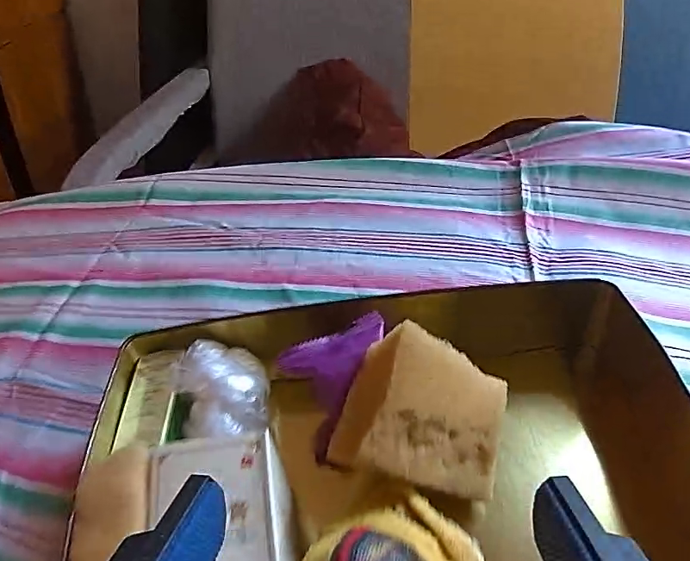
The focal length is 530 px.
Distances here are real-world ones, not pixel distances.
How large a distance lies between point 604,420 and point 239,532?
0.202m

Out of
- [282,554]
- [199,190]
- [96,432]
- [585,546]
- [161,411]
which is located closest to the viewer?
[585,546]

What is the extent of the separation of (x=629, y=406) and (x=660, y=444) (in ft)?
0.111

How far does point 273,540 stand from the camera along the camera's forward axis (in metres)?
0.170

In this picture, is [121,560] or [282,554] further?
[282,554]

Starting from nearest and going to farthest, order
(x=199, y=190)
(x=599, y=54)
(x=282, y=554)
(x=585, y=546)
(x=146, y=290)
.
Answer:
(x=585, y=546) → (x=282, y=554) → (x=146, y=290) → (x=199, y=190) → (x=599, y=54)

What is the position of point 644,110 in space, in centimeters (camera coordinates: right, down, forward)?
(54.5, -33.0, 83.2)

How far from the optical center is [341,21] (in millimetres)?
870

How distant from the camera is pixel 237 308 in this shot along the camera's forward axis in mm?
358

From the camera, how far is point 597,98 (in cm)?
84.5

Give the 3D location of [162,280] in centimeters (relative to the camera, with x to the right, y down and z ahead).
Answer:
(-14.1, -0.2, 39.2)

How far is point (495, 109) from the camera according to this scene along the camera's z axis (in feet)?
2.932

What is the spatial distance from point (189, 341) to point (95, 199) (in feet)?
1.023

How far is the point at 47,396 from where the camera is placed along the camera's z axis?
30.8cm

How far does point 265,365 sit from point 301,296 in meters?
0.080

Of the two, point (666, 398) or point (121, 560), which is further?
point (666, 398)

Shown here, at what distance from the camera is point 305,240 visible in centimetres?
41.4

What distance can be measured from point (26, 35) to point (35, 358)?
1.057m

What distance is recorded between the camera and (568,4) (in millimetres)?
781

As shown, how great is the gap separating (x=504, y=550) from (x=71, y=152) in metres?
1.356

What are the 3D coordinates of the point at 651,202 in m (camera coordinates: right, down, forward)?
(0.273, -0.076, 0.416)

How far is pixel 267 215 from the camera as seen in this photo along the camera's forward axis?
447 millimetres

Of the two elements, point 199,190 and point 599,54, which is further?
point 599,54
